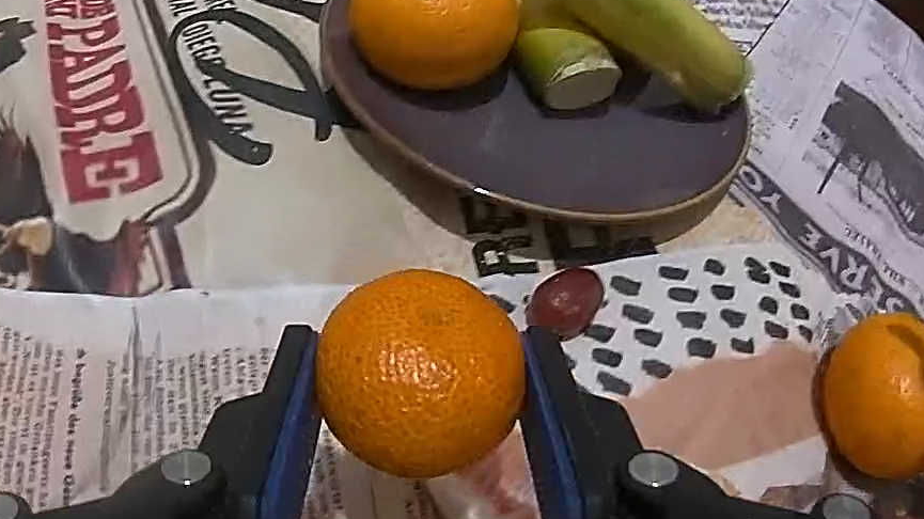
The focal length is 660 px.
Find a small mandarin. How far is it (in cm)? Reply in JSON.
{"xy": [420, 389], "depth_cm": 9.7}
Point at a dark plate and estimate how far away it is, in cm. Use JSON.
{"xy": [562, 173], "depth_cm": 24.4}
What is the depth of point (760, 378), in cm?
20.4
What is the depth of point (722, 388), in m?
0.201
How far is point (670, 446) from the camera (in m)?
0.185
